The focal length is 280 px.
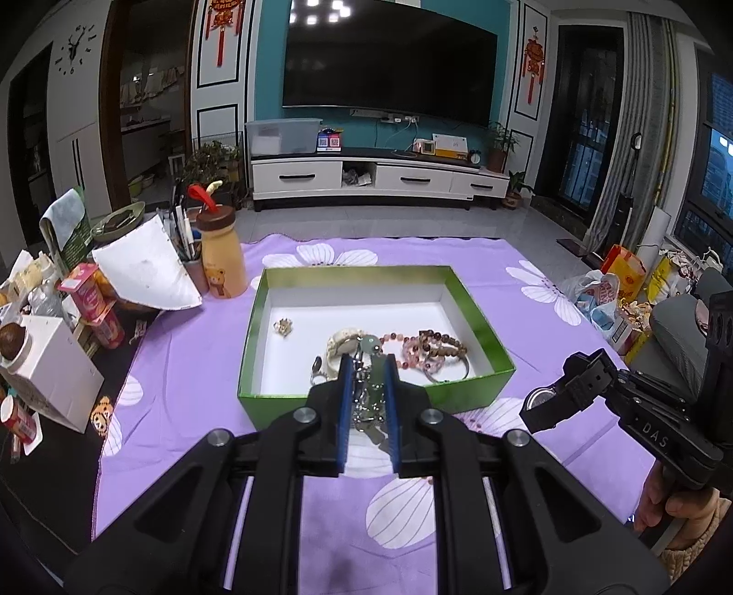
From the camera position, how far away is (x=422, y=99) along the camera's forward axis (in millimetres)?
1771

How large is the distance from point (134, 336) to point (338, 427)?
440 millimetres

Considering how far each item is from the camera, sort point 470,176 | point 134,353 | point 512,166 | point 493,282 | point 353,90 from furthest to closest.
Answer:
point 512,166 > point 470,176 > point 353,90 > point 493,282 > point 134,353

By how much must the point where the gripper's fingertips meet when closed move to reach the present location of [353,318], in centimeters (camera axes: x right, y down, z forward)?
(-1.8, 0.7, 28.2)

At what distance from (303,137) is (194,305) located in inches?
63.29

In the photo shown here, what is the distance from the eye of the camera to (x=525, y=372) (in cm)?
34.7

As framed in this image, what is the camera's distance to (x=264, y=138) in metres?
1.525

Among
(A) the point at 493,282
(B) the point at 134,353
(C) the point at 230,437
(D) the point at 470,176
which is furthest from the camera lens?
(D) the point at 470,176

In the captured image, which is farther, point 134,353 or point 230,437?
point 134,353

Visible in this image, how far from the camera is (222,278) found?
40.1 cm

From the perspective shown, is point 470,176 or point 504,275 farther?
point 470,176

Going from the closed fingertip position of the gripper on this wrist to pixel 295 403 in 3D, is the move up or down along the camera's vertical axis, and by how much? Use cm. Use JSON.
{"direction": "down", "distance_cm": 6.5}

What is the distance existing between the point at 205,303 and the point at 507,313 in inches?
20.18

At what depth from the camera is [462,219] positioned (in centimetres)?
201.1

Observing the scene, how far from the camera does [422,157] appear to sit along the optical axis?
190.1cm

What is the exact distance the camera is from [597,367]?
0.123 m

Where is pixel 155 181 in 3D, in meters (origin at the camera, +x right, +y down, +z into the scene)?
(-2.637, -1.361, 2.581)

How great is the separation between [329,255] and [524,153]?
267.4 cm

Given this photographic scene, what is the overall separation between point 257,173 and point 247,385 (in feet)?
5.673

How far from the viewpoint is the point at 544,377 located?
13.35 inches

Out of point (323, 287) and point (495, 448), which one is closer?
point (495, 448)

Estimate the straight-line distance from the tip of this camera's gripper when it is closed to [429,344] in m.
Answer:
0.246

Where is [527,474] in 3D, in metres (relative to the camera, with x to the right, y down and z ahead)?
(0.037, 0.042, 0.046)

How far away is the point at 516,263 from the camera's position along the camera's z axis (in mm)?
605

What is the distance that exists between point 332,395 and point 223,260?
0.375 meters

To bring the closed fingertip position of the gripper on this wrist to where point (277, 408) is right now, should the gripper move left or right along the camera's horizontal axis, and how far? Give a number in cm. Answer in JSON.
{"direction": "left", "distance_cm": 8.0}

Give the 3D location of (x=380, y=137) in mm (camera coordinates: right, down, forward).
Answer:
(113, -1191, 1969)
